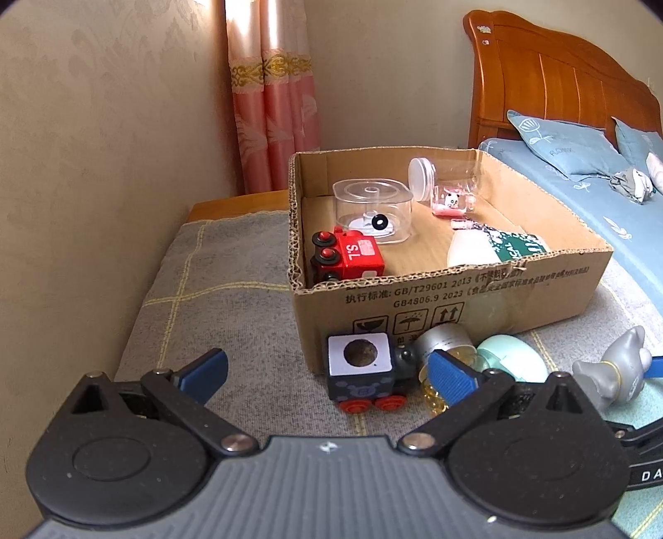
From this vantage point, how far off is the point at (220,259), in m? Around 0.300 m.
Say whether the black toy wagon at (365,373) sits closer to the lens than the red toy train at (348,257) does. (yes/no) Yes.
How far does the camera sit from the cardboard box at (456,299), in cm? Around 16.8 cm.
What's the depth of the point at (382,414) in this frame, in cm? Around 17.6 cm.
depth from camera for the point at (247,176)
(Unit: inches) Around 27.0 in.
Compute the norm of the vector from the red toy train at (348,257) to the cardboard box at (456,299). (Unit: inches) Around 3.3 in.
